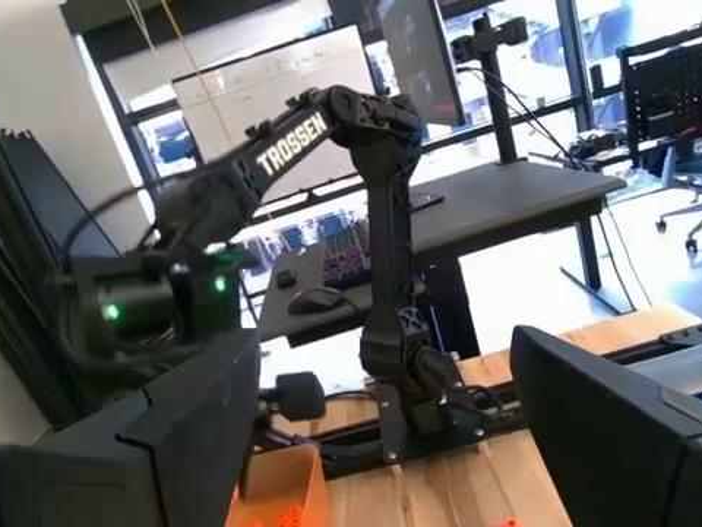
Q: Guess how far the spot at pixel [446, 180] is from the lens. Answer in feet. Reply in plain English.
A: The depth is 4.6 ft.
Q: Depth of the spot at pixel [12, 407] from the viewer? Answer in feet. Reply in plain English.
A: The camera is 8.7 ft from the spot at pixel [12, 407].
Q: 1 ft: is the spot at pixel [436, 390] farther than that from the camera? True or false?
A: true
